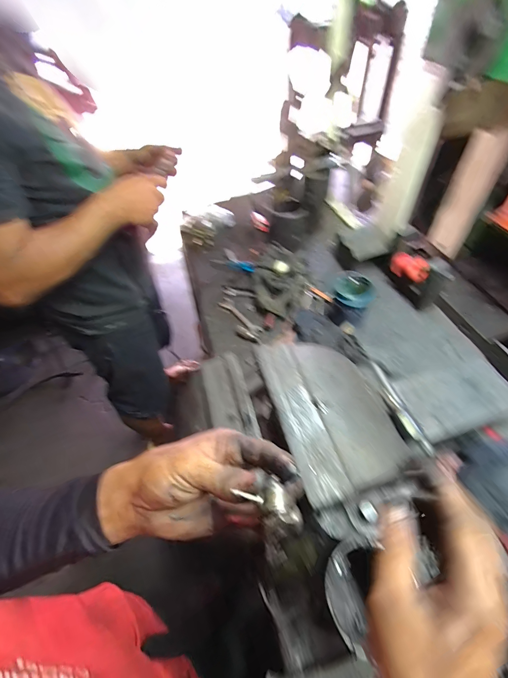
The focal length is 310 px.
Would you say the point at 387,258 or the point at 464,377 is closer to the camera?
the point at 464,377

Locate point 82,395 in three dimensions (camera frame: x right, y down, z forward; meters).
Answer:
(-0.935, 0.309, 1.686)

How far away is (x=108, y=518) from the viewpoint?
0.832ft

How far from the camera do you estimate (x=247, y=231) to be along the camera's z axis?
3.491 ft

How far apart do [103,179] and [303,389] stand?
594 mm

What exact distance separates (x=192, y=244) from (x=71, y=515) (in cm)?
84.1

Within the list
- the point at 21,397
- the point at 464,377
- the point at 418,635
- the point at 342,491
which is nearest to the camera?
the point at 418,635

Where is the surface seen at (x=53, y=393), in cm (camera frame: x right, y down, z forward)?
(-112.3, 30.3, 173.0)

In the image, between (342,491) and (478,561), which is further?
(342,491)

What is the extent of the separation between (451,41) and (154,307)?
95.6cm

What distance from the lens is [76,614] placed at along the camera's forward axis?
33.9 centimetres

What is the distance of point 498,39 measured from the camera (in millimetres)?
598

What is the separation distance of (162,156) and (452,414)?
2.516 ft

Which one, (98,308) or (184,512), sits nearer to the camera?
(184,512)

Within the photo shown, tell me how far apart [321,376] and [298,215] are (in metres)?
0.617

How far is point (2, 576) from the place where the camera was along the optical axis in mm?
269

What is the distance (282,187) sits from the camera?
97.5 centimetres

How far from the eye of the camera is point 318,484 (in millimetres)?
296

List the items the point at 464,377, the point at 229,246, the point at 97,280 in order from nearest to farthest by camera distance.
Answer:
the point at 464,377
the point at 97,280
the point at 229,246

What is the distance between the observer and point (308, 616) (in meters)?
0.437

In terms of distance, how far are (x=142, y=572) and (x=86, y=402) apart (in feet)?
2.844

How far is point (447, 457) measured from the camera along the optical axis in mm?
562

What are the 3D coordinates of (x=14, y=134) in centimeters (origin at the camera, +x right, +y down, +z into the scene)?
(-40.0, -34.1, 51.5)
